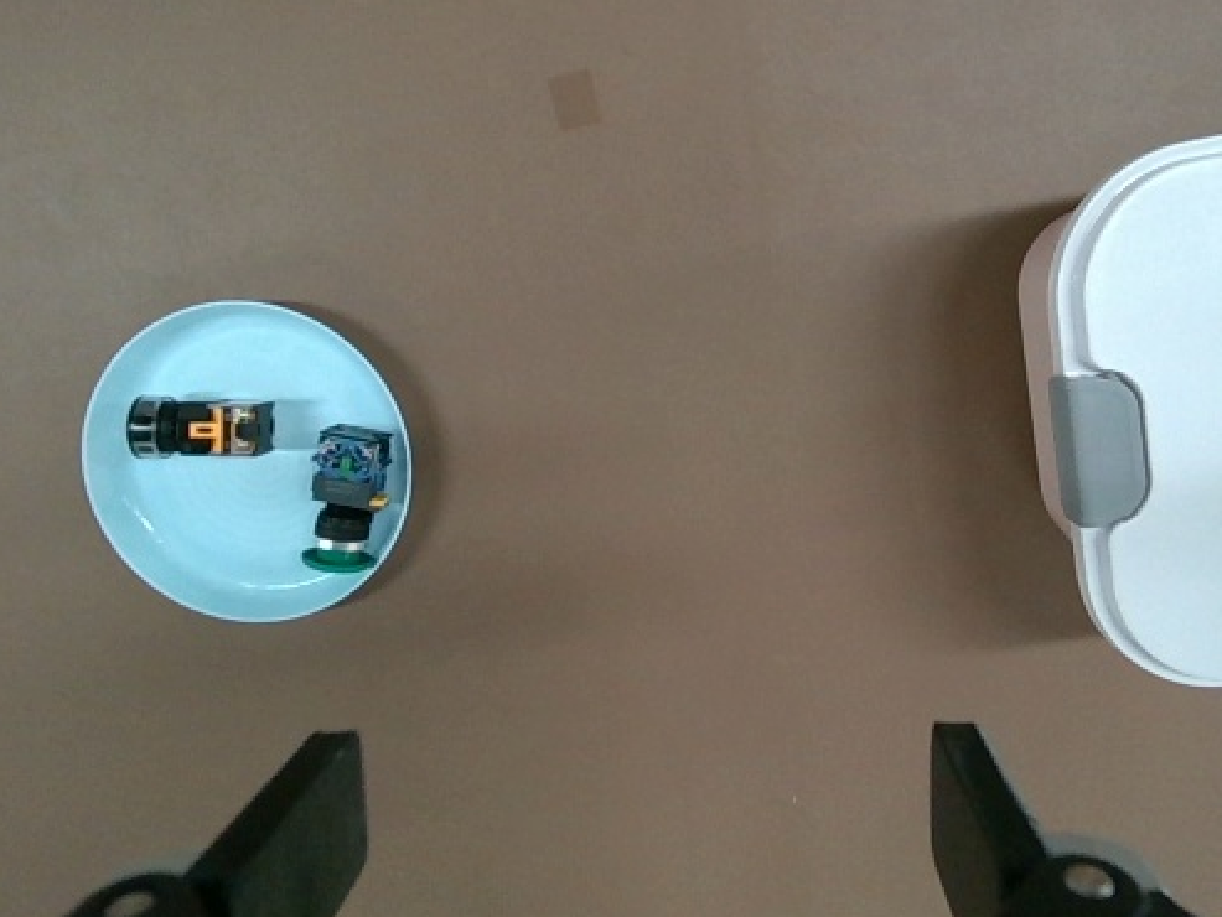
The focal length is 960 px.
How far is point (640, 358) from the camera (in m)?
0.548
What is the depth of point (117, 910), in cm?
10.1
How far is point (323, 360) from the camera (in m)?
0.545
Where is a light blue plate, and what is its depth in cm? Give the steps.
Position in the image: (214, 531)
Edges: (83, 462), (407, 462)
Apparent span = 407 − 83 = 324 px
Physical span ≈ 18.2 cm
Distance = focal length × physical span / apparent span = 960 × 18.2 / 324 = 53.9 cm
